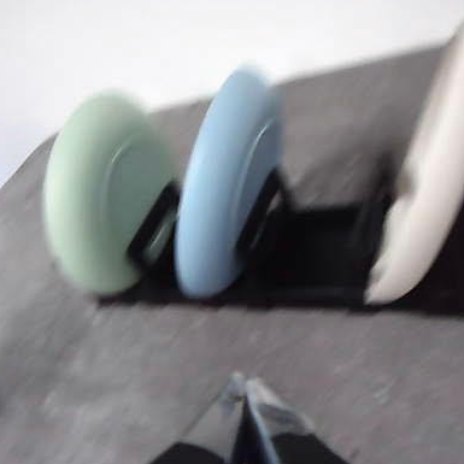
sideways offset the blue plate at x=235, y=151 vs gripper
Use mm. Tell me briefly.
For the blue plate at x=235, y=151: 7 mm to the left.
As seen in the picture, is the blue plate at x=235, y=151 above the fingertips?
Yes.
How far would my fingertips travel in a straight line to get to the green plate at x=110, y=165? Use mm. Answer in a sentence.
It measures 384 mm.
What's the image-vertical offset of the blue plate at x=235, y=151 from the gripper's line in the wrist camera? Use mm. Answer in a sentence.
I'd say 25 mm up.
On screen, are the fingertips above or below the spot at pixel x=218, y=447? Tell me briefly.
In the picture, the fingertips are above the spot at pixel x=218, y=447.
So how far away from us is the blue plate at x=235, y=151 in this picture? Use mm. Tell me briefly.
Estimated at 376 mm.
